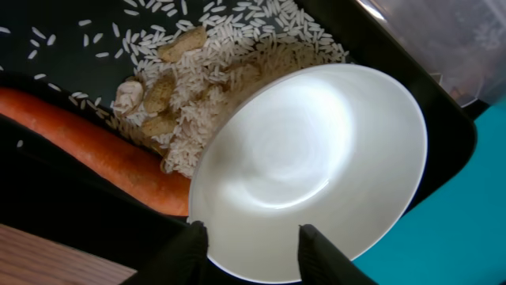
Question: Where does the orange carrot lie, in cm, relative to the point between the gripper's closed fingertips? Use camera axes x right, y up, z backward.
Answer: (-8.7, 2.9, -4.6)

